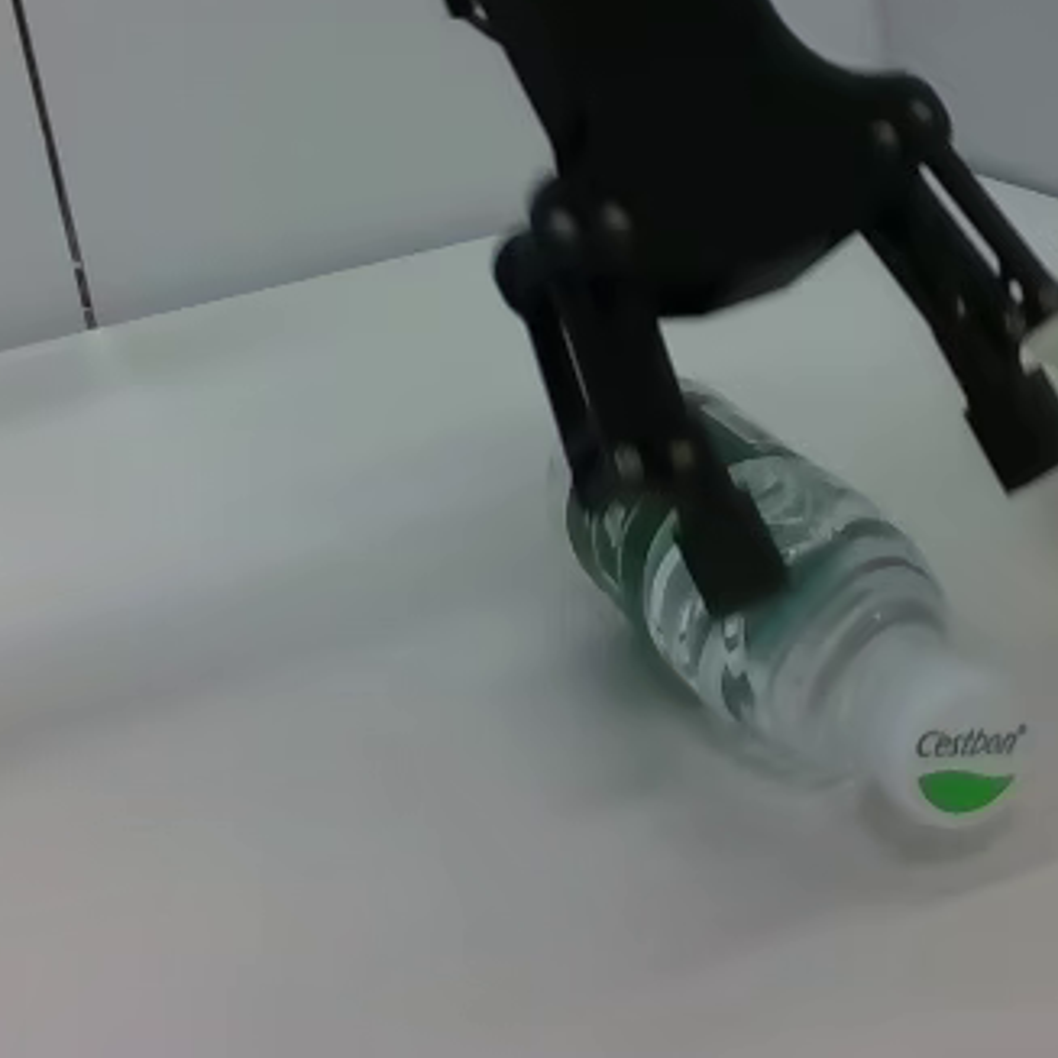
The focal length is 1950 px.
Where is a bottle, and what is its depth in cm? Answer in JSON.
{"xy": [836, 677], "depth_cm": 39.9}
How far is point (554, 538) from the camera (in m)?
0.574
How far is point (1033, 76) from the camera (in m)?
0.847
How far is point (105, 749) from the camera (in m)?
0.489
